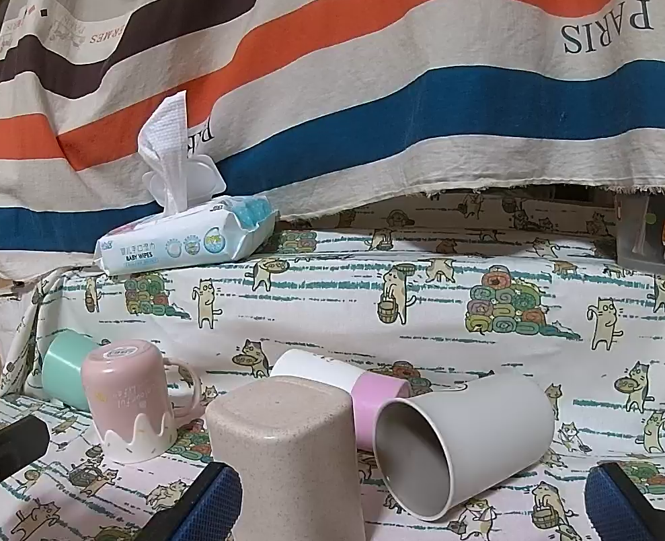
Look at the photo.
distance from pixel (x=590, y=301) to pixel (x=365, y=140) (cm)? 27.3 centimeters.
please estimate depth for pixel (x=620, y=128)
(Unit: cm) 29.3 centimeters.
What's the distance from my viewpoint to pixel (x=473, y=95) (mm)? 316 millimeters.
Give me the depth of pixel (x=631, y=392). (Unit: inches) 12.4 inches.
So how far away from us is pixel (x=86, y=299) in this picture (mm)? 487 millimeters.
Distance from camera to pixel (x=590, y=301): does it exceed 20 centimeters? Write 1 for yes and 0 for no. 1
